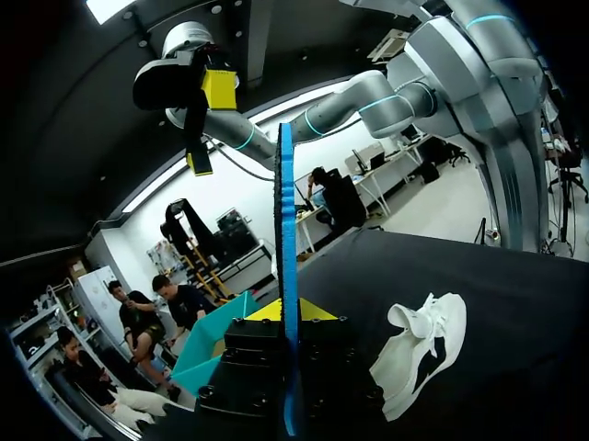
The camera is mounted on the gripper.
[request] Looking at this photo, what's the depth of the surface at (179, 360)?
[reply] ~17.4 in
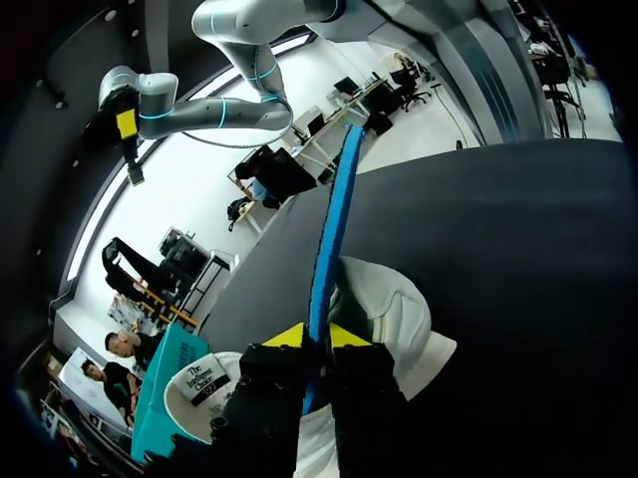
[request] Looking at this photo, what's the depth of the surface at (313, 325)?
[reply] ~4.1 in
